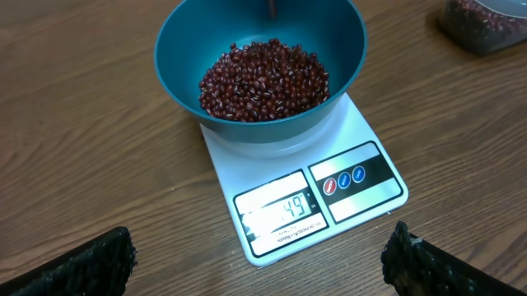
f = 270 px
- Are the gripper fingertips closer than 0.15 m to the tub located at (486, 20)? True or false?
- False.
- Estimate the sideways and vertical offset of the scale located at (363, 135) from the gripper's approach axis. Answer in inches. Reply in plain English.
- The sideways and vertical offset from the gripper's axis to the scale located at (363, 135) is 3.7 in to the right and 1.1 in down.
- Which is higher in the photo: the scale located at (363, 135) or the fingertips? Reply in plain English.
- In the photo, the scale located at (363, 135) appears higher than the fingertips.
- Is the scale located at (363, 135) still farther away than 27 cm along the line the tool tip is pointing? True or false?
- False.
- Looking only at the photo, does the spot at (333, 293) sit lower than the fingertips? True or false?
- True.
